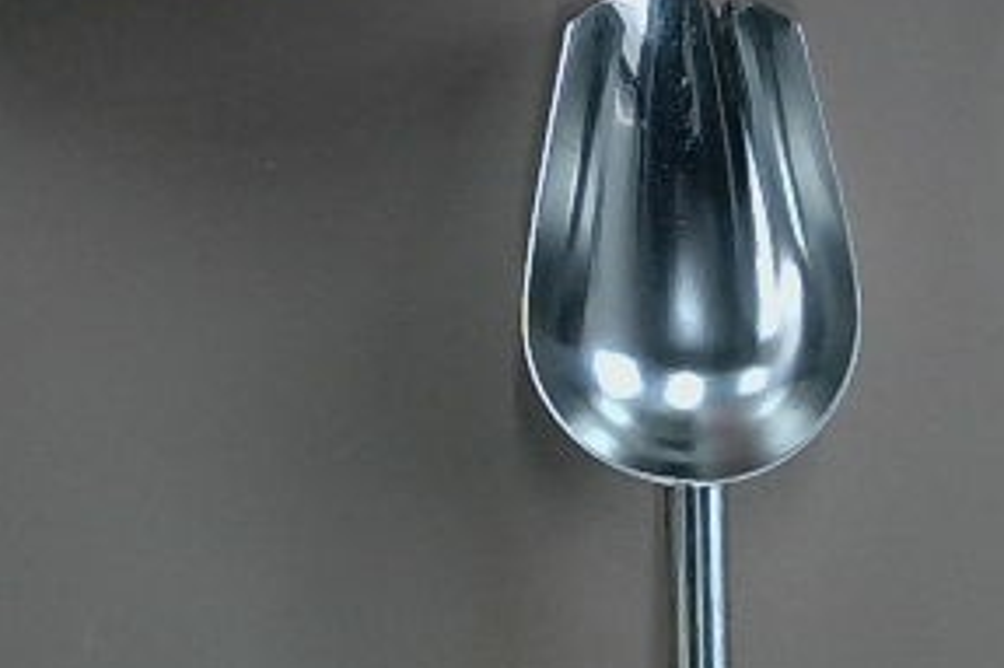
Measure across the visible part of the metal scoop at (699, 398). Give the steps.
Physical size ≈ 8.7 cm
Edge pixels: (531, 380), (830, 413)
Size in the image = √((830 - 531)² + (413 - 380)²) = 301 px
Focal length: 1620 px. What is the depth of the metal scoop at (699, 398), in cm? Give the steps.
Depth = focal length · physical size / size in the image = 1620 · 8.7 / 301 = 46.8 cm
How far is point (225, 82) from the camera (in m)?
0.486
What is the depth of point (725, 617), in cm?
47.1
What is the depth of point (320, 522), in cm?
50.5
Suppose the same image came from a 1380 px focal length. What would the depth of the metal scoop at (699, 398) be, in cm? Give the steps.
Depth = focal length · physical size / size in the image = 1380 · 8.7 / 301 = 39.9 cm
